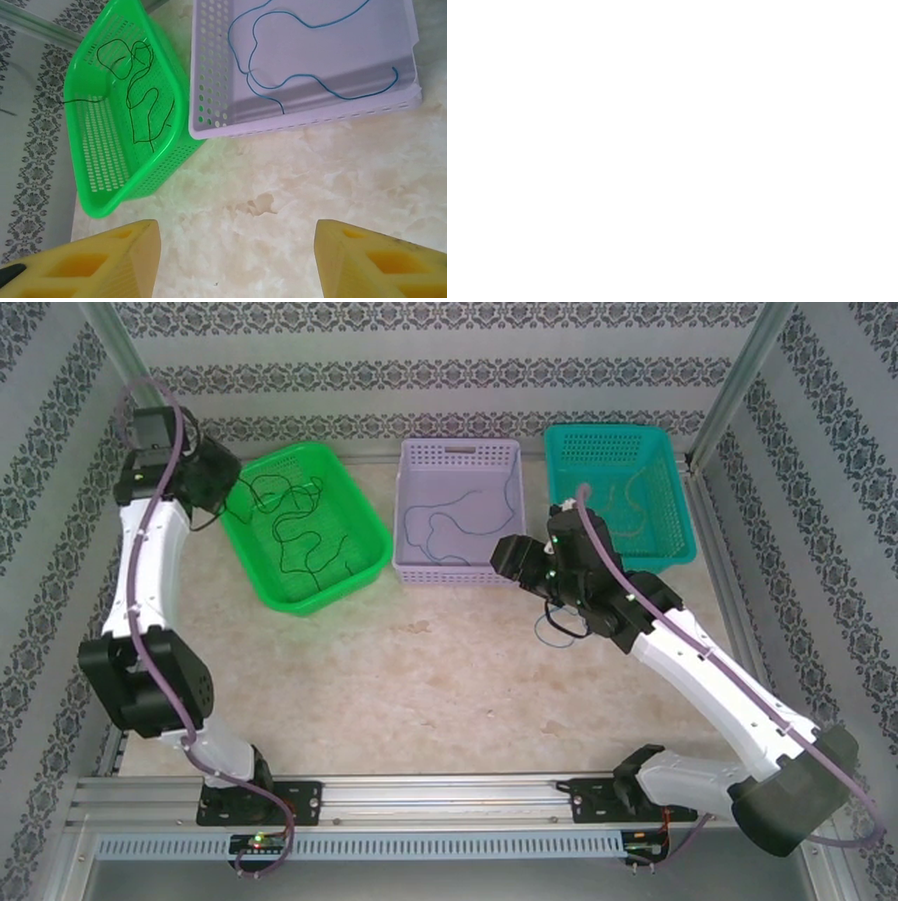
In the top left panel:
Euclidean distance to the lilac basket at [214, 41] from fingertips (millimetres) = 370
